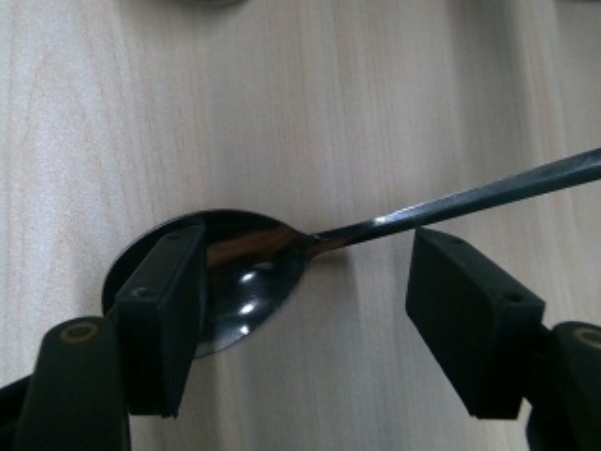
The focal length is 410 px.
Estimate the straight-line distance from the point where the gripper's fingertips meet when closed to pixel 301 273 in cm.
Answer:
0.7

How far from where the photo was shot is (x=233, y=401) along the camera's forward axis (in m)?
0.110

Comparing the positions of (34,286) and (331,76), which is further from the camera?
(331,76)

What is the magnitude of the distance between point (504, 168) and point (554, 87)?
0.121 feet

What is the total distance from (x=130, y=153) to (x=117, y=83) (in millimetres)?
19

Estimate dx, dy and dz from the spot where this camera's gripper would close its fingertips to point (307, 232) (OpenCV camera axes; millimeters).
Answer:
(2, -5, 5)

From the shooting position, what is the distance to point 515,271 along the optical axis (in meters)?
0.141

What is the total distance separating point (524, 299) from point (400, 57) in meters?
0.089

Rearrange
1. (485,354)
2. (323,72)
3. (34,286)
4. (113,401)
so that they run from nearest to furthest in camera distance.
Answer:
(113,401) < (485,354) < (34,286) < (323,72)

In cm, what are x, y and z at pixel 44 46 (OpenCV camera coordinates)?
(-6.5, -4.6, 9.8)

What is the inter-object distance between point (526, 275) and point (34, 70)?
0.159m

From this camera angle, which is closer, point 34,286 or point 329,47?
point 34,286

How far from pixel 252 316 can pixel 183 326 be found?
3.7 cm

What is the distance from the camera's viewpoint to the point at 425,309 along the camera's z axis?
9.1 cm

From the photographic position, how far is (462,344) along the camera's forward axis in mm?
78

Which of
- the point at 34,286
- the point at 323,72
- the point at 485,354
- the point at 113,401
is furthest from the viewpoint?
the point at 323,72

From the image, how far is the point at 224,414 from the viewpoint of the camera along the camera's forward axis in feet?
0.356

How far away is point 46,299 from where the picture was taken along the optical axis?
96 mm

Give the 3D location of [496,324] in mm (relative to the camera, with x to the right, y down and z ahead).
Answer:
(32, 16, 69)

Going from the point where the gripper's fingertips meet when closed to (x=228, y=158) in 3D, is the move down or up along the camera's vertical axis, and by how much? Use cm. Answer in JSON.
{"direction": "up", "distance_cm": 2.5}

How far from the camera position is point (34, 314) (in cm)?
9.5

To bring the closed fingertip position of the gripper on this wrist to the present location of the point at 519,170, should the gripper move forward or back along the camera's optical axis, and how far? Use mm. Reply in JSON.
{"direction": "forward", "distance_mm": 30}

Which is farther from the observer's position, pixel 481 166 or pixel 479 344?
pixel 481 166

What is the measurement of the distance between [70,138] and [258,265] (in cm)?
5.8

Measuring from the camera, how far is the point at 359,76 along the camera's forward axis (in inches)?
4.92

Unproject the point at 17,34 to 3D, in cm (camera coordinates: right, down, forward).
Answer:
(-7.1, -4.8, 9.6)

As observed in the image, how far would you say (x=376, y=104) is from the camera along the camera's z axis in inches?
4.98
